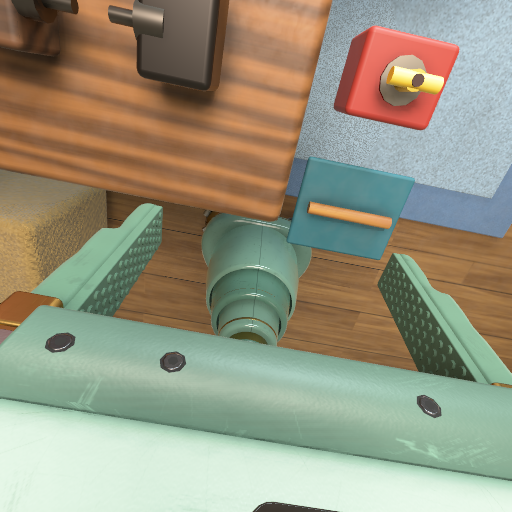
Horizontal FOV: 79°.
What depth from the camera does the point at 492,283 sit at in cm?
161.5

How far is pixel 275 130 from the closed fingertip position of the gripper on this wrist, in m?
0.483

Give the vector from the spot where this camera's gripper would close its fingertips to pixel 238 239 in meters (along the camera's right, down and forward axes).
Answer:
(-0.074, -0.056, 0.982)

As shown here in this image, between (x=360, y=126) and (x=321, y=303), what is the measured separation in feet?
2.991

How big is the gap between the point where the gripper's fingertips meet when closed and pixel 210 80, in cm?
40.1

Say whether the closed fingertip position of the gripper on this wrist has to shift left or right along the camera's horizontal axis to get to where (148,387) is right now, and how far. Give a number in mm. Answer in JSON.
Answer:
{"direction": "left", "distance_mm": 28}

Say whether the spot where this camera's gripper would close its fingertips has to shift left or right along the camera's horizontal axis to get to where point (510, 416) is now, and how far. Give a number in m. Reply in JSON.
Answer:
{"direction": "right", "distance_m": 0.042}

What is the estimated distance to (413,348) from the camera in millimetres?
118

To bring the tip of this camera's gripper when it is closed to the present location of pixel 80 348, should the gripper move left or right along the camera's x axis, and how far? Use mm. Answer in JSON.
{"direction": "left", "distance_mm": 42}

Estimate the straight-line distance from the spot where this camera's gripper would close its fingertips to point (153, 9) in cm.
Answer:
43.5

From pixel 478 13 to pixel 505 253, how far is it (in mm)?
1051

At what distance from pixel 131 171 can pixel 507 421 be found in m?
0.667

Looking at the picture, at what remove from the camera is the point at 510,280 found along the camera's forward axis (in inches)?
63.11

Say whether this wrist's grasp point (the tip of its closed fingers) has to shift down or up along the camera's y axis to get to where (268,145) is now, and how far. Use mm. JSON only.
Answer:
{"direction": "up", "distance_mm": 206}

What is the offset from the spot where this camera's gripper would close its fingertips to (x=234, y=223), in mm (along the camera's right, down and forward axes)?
(-95, -124, 1077)

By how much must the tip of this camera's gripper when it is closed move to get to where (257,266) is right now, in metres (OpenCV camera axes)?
(-0.005, 0.038, 0.850)

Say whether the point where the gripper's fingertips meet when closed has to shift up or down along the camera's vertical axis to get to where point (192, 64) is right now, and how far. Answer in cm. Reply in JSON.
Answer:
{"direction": "up", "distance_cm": 26.6}

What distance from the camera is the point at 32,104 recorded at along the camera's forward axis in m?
0.570

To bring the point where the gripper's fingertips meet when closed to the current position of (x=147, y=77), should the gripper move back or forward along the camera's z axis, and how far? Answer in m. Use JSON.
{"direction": "forward", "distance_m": 0.300}

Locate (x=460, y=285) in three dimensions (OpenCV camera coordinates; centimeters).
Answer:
(107.3, 15.5, 162.8)
